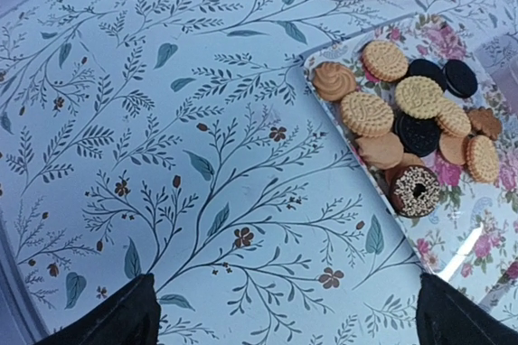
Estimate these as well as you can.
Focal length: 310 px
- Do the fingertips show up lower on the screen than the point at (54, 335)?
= no
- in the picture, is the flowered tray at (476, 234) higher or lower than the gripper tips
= higher
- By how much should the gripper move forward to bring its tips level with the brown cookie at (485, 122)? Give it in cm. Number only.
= 19.9
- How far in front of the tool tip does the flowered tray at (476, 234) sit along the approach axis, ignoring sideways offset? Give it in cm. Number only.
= 12.4
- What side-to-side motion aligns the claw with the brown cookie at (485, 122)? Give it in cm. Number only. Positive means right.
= +20.8
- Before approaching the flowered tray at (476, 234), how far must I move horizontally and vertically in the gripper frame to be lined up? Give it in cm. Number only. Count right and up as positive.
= (+18.2, -10.2)
